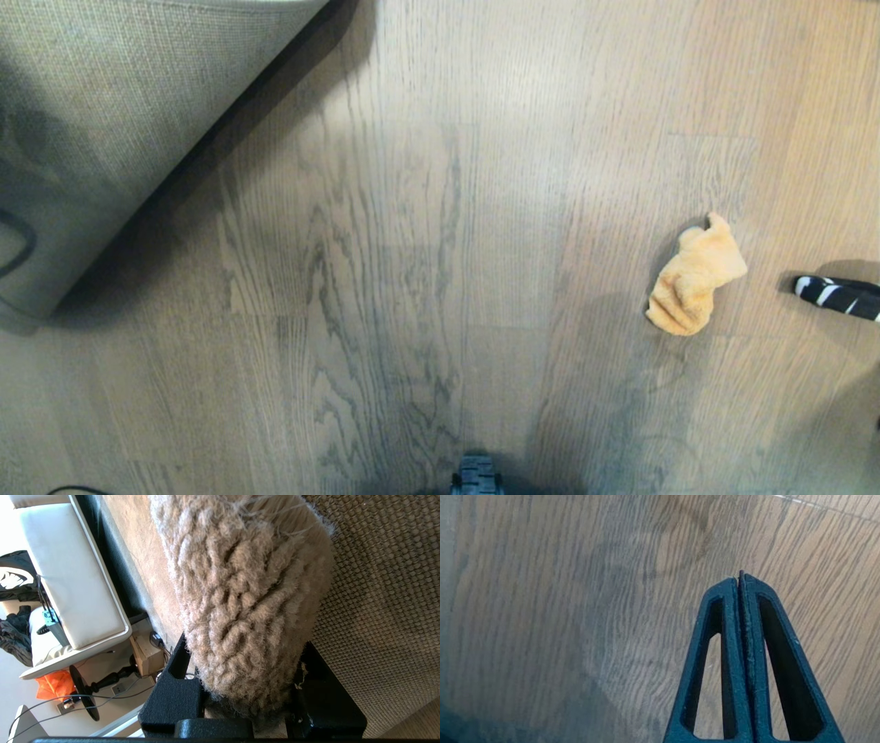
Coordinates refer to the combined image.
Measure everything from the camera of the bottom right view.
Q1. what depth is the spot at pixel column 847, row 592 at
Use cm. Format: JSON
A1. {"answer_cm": 41.7}

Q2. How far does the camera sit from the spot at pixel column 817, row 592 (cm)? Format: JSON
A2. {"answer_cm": 42.1}

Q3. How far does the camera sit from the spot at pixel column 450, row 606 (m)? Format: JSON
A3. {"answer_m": 0.469}

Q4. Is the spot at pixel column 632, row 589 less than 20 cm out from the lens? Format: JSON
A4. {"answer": false}

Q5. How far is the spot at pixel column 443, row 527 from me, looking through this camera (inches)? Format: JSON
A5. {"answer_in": 17.3}

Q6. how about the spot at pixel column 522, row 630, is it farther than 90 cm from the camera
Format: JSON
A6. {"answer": false}

